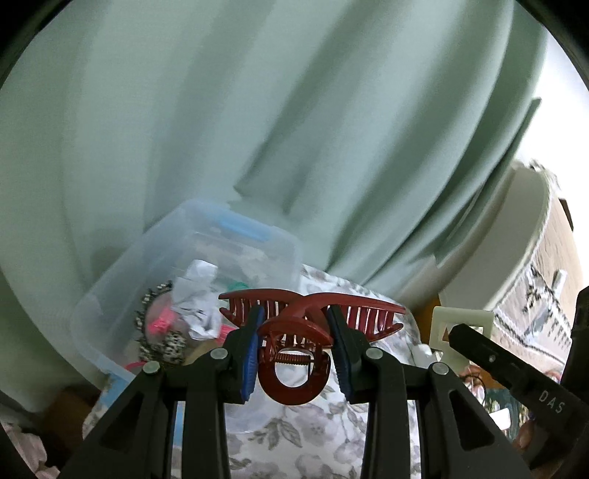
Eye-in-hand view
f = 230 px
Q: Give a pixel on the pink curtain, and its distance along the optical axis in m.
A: Not found
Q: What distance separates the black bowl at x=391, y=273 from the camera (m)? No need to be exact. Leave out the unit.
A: Not visible
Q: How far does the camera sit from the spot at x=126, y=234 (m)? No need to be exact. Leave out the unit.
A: 0.30
